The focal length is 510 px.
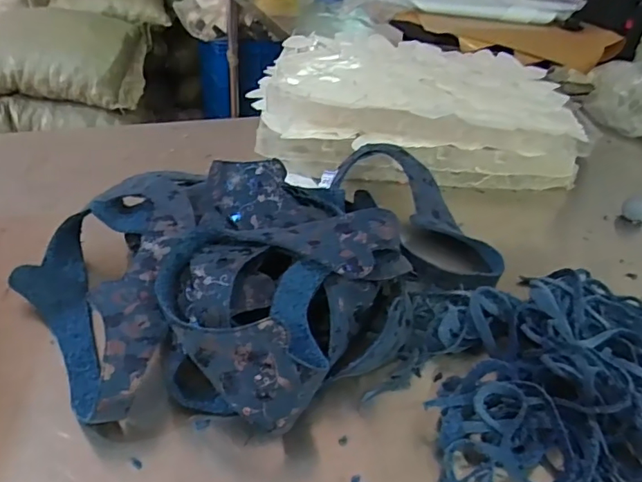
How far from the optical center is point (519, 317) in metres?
0.48

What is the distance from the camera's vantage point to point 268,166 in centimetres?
48.6

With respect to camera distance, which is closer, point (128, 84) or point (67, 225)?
point (67, 225)

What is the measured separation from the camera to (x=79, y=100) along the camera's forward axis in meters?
2.24

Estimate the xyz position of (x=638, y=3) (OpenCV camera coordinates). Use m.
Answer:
(0.783, -0.585, 1.269)

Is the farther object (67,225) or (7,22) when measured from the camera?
(7,22)

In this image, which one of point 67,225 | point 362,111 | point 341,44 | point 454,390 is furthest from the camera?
point 341,44

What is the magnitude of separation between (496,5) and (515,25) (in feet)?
0.24

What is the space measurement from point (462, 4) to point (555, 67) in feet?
0.88

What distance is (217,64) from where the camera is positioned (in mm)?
2647

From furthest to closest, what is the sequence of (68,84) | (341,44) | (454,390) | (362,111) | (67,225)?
(68,84) > (341,44) > (362,111) > (67,225) > (454,390)

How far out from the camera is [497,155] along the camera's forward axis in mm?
722

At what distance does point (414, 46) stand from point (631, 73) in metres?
0.43

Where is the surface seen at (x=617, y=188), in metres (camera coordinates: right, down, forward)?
(0.592, -0.106, 1.027)

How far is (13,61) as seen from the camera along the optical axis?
2096 millimetres

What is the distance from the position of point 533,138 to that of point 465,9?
1.976ft

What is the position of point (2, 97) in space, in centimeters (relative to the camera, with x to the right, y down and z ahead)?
(-143.0, -64.5, 231.2)

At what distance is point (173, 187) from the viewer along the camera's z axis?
0.51m

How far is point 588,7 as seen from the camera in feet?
4.27

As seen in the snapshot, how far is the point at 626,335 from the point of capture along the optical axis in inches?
18.95

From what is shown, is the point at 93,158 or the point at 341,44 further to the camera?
the point at 341,44

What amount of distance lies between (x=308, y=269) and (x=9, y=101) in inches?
96.10

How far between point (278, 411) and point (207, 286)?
10.9 centimetres
